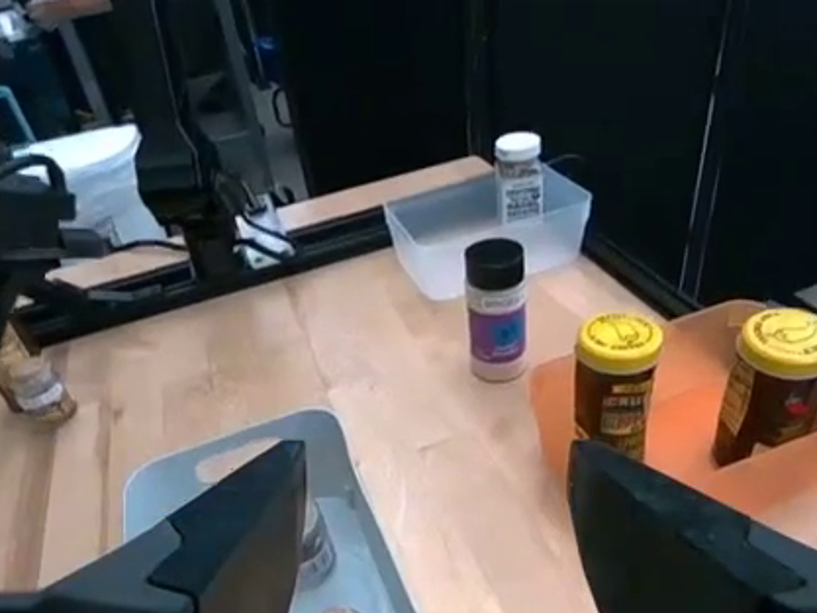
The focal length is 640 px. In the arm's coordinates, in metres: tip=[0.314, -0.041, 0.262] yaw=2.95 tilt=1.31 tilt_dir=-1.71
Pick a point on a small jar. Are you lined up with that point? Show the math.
Small jar: at (790, 339)
Where the gripper would land if it went straight down: below the image
Gap right in the image ≈ 0.192 m
Gap up in the image ≈ 0.213 m
Image right, in the arm's axes = (cos(yaw), sin(yaw)) = (cos(2.95), sin(2.95)) = (-0.982, 0.190)
Image up, in the arm's axes = (-sin(yaw), cos(yaw)) = (-0.190, -0.982)
Move = gap right × image right + gap up × image up = 0.192 × (-0.982, 0.190) + 0.213 × (-0.190, -0.982) = (-0.229, -0.173) m
New position = tip + move = (0.314, -0.041) + (-0.229, -0.173) = (0.085, -0.214) m
Distance to move = √((-0.229)² + (-0.173)²) = 0.287 m
Lined up (within 0.02 m)? 0.287 ≥ 0.02, so no
